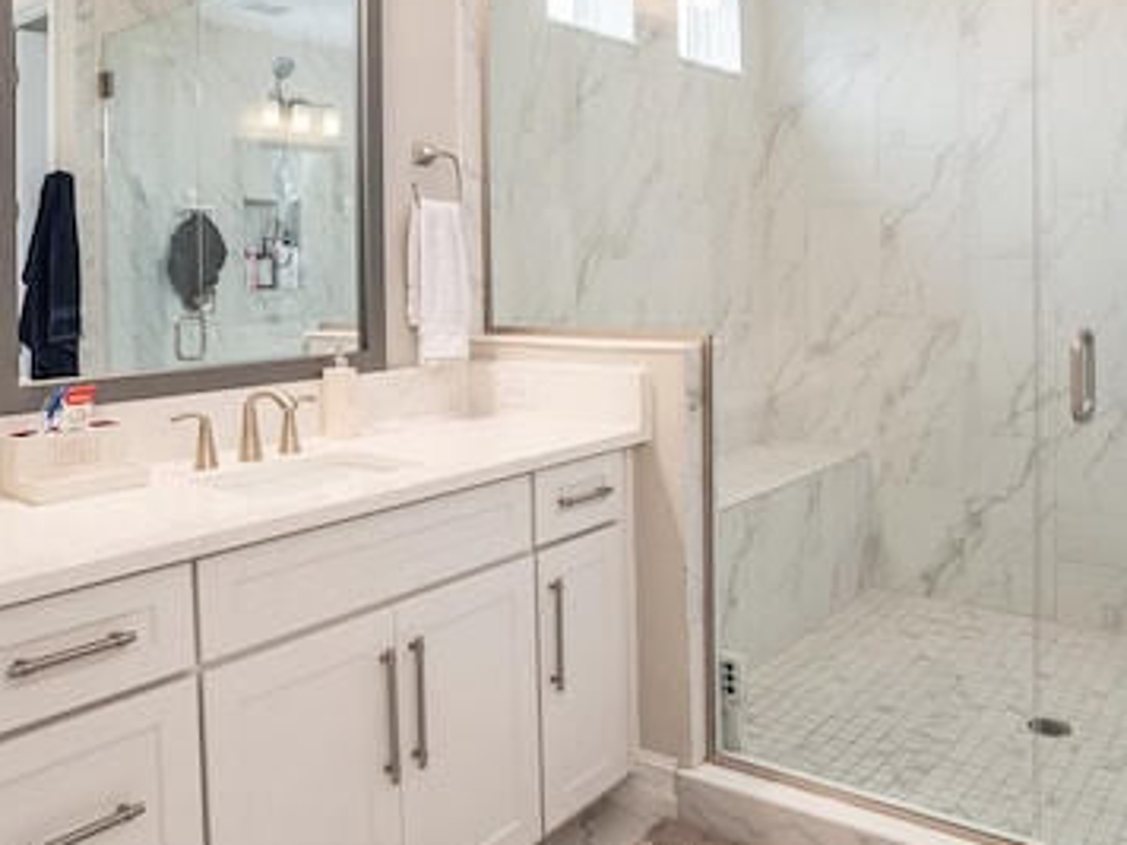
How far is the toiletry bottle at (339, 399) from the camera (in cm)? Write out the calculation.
Endpoints: (337, 349), (341, 438)
Actual span ≈ 19.9 cm
Span in the image = √((341 - 337)² + (438 - 349)²) = 89 px
Focal length ≈ 1000 px
Distance from the camera = focal length · actual span / span in the image = 1000 · 19.9 / 89 = 223.6 cm
